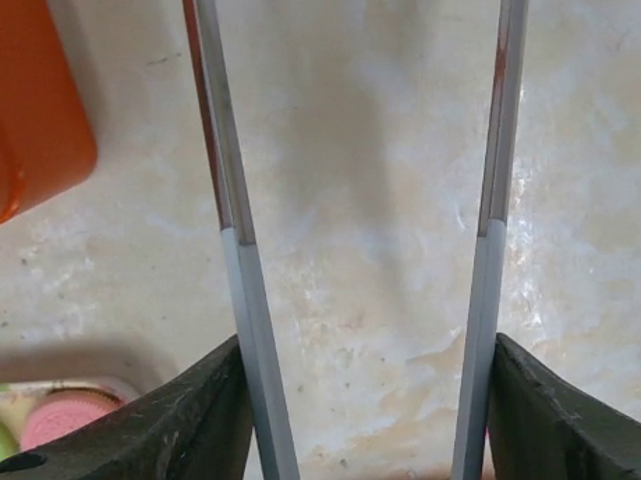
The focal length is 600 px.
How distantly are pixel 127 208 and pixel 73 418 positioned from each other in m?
0.089

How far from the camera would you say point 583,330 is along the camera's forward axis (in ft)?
0.755

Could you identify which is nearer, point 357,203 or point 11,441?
point 357,203

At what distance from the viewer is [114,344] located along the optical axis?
0.245 m

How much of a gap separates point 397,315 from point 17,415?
158 millimetres

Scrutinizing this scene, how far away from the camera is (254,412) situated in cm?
13.9

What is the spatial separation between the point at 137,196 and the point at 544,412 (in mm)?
174

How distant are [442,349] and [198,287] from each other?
0.098 metres

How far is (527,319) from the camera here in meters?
0.230

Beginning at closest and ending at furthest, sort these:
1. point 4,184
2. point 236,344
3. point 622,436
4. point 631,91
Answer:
point 622,436
point 236,344
point 4,184
point 631,91

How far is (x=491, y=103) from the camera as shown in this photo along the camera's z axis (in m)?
0.207

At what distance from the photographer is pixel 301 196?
22.2cm

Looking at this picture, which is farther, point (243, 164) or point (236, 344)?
point (243, 164)

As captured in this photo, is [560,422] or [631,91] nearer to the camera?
[560,422]

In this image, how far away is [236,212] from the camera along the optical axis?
0.225 m

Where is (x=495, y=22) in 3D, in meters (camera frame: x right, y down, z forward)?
(0.059, -0.073, 0.198)

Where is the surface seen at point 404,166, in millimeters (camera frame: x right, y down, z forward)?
(31, -26, 216)

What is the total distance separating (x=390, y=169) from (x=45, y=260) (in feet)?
0.437

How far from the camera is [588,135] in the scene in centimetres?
20.7

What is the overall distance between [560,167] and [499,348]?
0.109 meters

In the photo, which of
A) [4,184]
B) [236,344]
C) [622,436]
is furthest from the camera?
[4,184]

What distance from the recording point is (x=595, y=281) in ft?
0.733

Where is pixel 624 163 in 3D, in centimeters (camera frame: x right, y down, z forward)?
(11.1, -2.8, 20.9)
